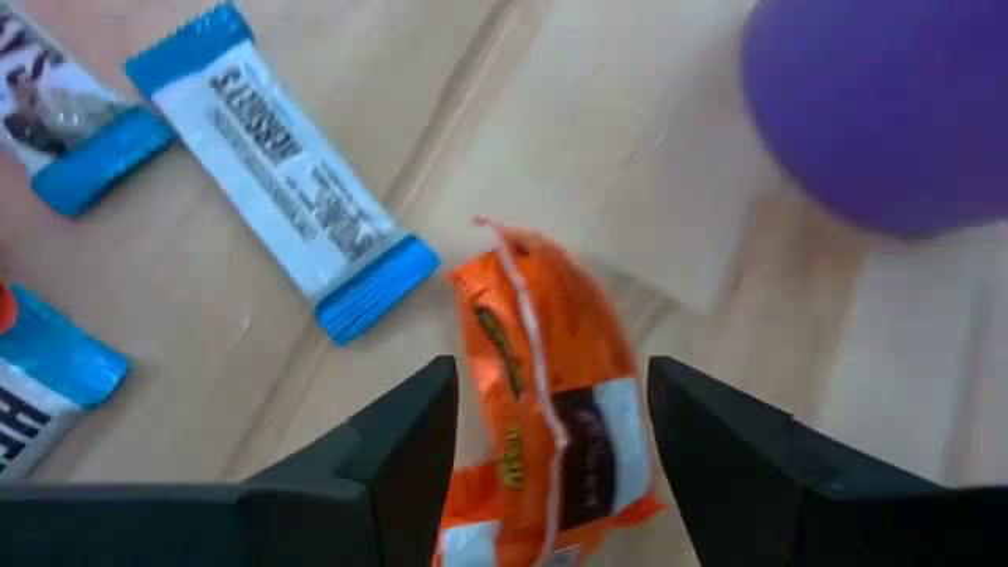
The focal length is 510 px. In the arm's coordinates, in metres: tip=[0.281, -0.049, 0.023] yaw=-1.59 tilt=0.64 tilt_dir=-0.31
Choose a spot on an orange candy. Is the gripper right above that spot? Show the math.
Orange candy: pixel (542, 411)
Where the gripper would land: (553, 377)
Gap right in the image ≈ -0.003 m
Gap up in the image ≈ -0.007 m
Image right, in the arm's axes = (cos(yaw), sin(yaw)) = (cos(-1.59), sin(-1.59)) = (-0.019, -1.000)
Image up, in the arm's axes = (-sin(yaw), cos(yaw)) = (1.000, -0.019)
Move = gap right × image right + gap up × image up = -0.003 × (-0.019, -1.000) + (-0.007) × (1.000, -0.019) = (-0.007, 0.003) m
Target = tip + move = (0.281, -0.049) + (-0.007, 0.003) = (0.274, -0.046) m
Distance to move = √((-0.007)² + 0.003²) = 0.008 m
Lined up (within 0.02 m)? 0.008 < 0.02, so yes
